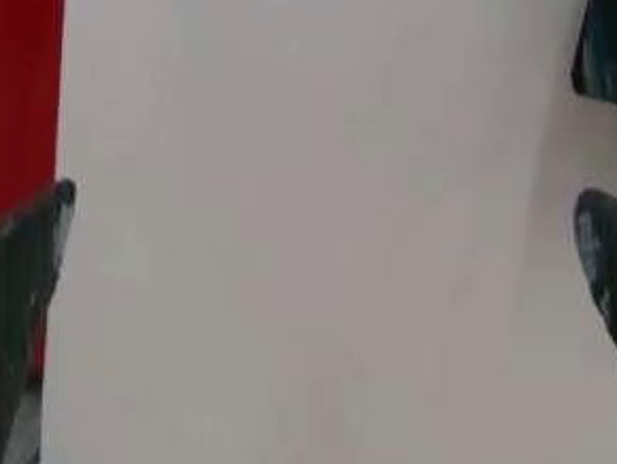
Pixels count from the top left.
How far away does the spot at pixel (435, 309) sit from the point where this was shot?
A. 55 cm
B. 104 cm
A. 55 cm
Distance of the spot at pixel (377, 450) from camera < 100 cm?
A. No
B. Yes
B. Yes
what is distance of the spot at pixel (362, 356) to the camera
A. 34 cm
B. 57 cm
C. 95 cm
B. 57 cm
